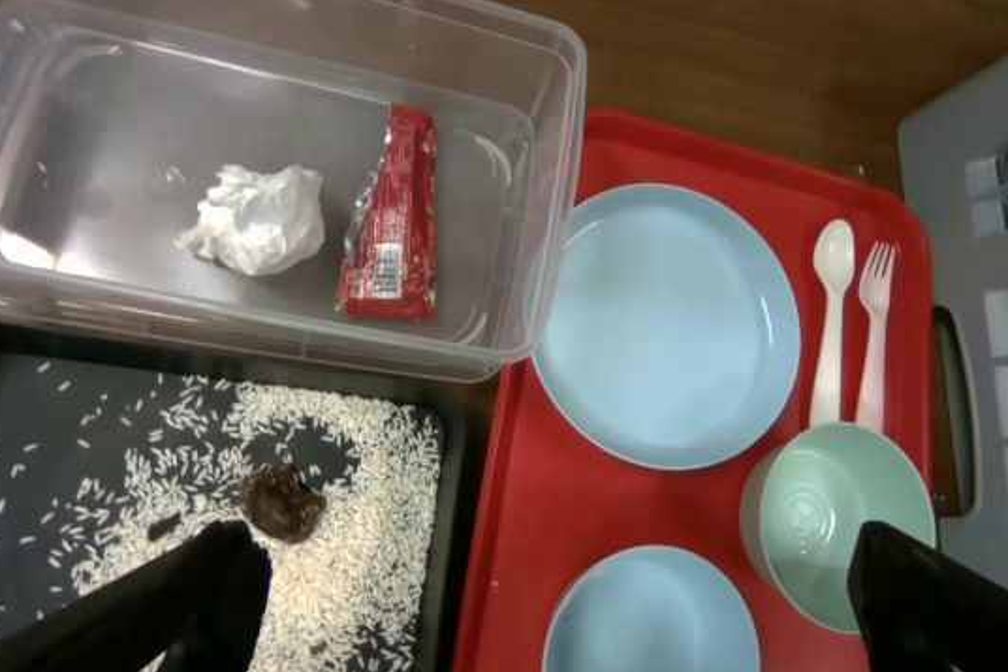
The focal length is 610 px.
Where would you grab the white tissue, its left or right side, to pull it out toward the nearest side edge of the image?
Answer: left
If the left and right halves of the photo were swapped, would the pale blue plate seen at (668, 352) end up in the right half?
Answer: no
